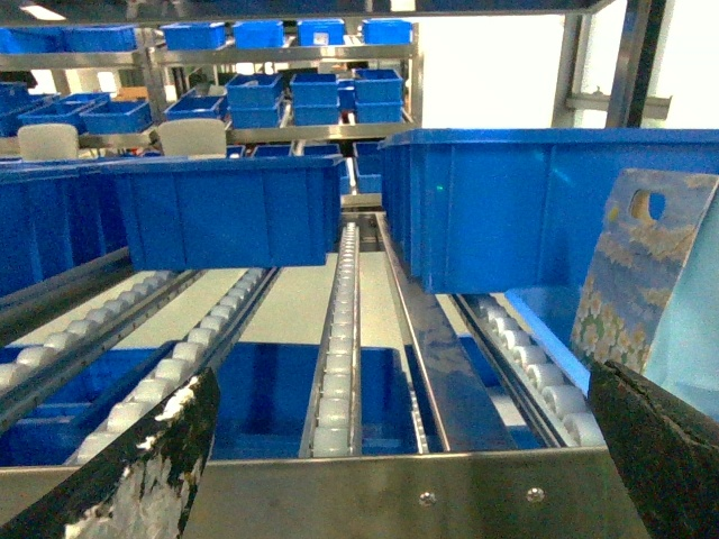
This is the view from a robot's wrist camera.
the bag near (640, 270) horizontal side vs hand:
Right
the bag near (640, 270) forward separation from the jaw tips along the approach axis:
18 cm
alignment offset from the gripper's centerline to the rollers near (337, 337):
Left: 4 cm, then down: 21 cm
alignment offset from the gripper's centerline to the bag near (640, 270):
Right: 17 cm, then down: 7 cm
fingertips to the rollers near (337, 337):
35 cm
